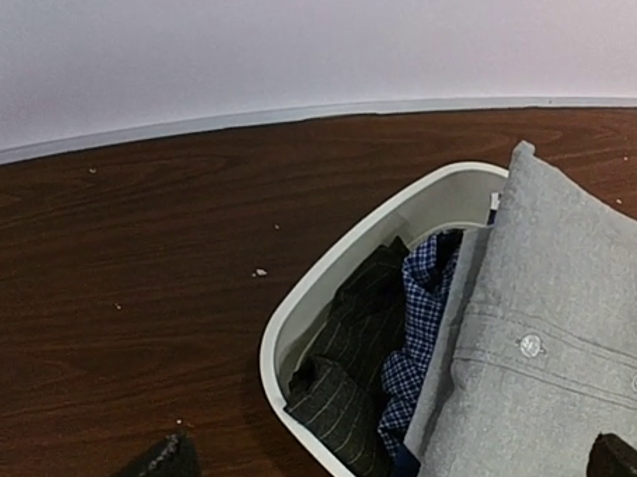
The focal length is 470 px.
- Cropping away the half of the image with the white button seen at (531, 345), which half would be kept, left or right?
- left
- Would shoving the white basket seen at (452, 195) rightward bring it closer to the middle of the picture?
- no
